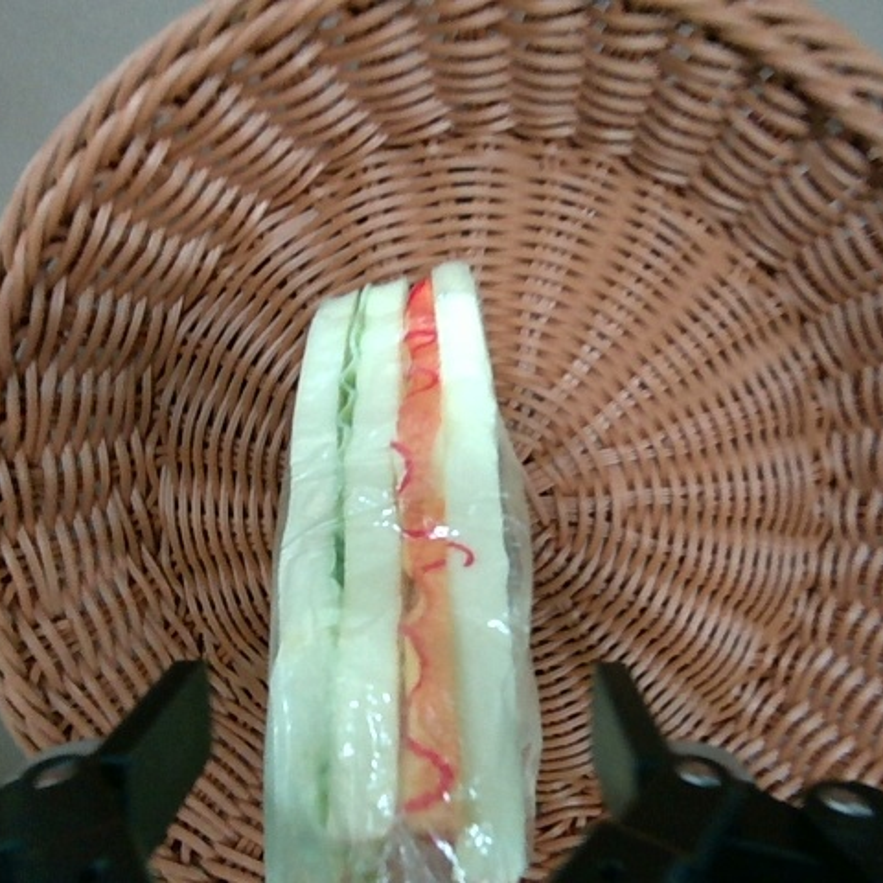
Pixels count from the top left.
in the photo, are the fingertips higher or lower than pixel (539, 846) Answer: Higher
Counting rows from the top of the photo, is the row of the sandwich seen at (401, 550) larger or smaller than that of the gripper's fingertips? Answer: Smaller
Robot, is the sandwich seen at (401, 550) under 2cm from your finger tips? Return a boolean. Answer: False
